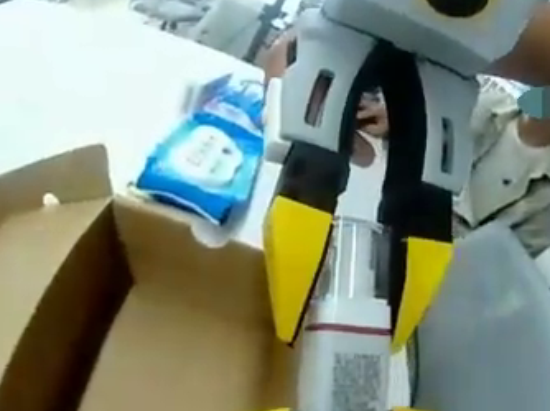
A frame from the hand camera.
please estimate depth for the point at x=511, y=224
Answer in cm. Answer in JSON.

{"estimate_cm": 76.2}

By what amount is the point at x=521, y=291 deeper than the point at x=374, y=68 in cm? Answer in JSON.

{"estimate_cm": 16.1}

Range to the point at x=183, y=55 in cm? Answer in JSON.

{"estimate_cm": 70.4}

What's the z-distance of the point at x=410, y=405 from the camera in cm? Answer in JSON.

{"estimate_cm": 28.9}

